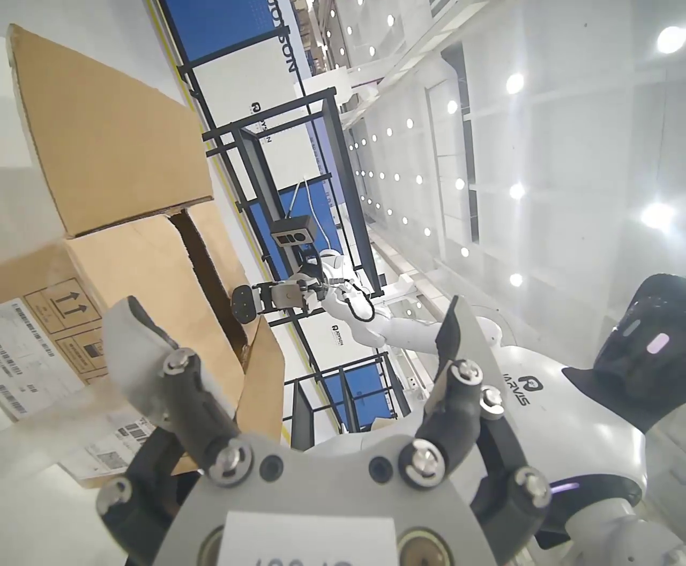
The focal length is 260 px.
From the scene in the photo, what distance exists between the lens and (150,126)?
25.0 cm

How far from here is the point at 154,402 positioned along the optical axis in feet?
0.27

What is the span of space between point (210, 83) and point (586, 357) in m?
6.25

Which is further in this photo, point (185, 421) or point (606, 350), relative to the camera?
point (606, 350)

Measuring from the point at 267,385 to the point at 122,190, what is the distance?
1.058 ft

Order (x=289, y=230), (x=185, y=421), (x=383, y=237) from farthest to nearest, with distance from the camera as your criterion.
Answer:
(x=383, y=237)
(x=289, y=230)
(x=185, y=421)

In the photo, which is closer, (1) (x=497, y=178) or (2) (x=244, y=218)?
(2) (x=244, y=218)

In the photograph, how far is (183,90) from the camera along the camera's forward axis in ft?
7.92

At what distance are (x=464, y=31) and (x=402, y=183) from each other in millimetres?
2945

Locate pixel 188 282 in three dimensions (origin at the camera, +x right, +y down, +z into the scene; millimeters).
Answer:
(-149, -6, 272)

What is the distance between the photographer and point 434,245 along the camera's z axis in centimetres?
605.5

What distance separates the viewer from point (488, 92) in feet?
11.97

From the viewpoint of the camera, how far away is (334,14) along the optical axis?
186.19 inches

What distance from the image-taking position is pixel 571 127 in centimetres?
291.0

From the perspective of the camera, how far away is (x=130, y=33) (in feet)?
5.58

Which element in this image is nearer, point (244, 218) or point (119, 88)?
point (119, 88)

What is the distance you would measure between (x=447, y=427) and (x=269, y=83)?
10.589 feet

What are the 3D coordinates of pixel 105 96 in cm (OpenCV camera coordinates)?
(-17.6, -15.1, 18.5)

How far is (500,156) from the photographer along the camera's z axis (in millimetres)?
3891

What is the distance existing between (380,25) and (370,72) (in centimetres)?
77.9

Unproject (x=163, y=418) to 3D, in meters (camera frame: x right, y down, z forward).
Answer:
(-0.054, 0.043, 0.081)

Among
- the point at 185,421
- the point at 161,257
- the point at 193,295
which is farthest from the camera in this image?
the point at 193,295

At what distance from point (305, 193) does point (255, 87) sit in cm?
113.3
